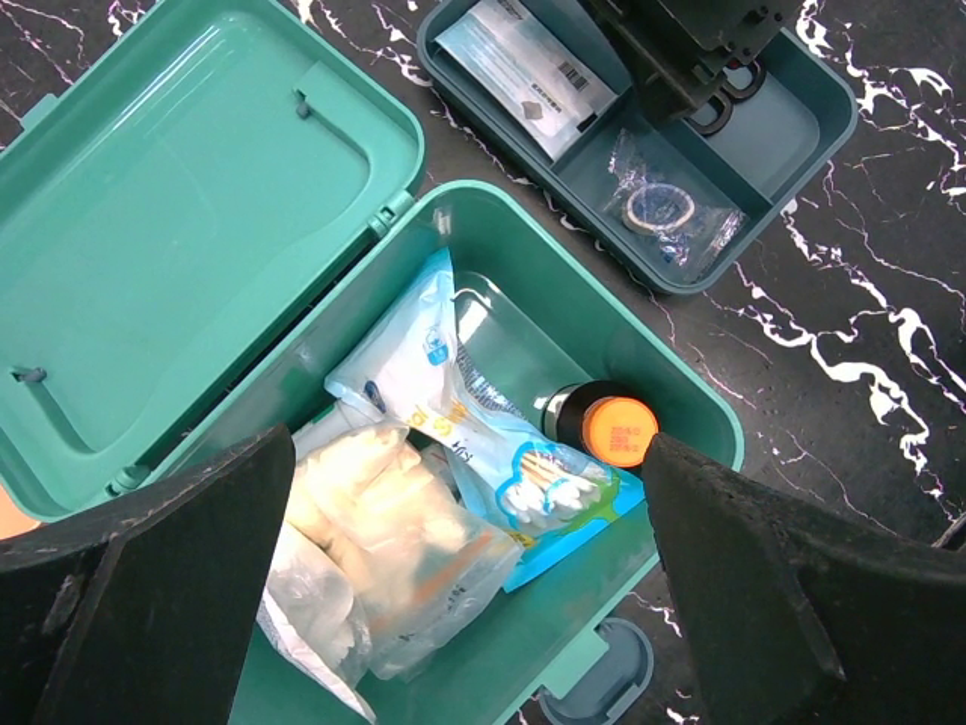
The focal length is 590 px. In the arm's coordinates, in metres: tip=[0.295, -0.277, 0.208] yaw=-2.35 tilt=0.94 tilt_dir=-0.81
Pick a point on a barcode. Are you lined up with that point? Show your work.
Barcode: pixel (578, 82)
Where the gripper would land, going straight down: (460, 427)
Gap right in the image ≈ 0.070 m
Gap up in the image ≈ 0.200 m
Image right, in the arm's axes = (cos(yaw), sin(yaw)) = (cos(-2.35), sin(-2.35)) = (-0.703, -0.711)
Image up, in the arm's axes = (-sin(yaw), cos(yaw)) = (0.711, -0.703)
Move = gap right × image right + gap up × image up = 0.070 × (-0.703, -0.711) + 0.200 × (0.711, -0.703) = (0.093, -0.190) m
New position = tip + move = (0.295, -0.277) + (0.093, -0.190) = (0.388, -0.467) m
Length of the move = √(0.093² + (-0.190)²) = 0.212 m
Lined up (within 0.02 m)? 0.212 ≥ 0.02, so no
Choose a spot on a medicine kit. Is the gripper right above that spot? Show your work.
Medicine kit: pixel (216, 222)
Where the gripper would land, going straight down: (460, 427)
Gap right in the image ≈ -0.110 m
Gap up in the image ≈ 0.091 m
Image right, in the arm's axes = (cos(yaw), sin(yaw)) = (cos(-2.35), sin(-2.35)) = (-0.703, -0.711)
Image up, in the arm's axes = (-sin(yaw), cos(yaw)) = (0.711, -0.703)
Move = gap right × image right + gap up × image up = -0.110 × (-0.703, -0.711) + 0.091 × (0.711, -0.703) = (0.142, 0.014) m
New position = tip + move = (0.295, -0.277) + (0.142, 0.014) = (0.437, -0.263) m
Length of the move = √(0.142² + 0.014²) = 0.143 m
Lined up (within 0.02 m)? 0.143 ≥ 0.02, so no
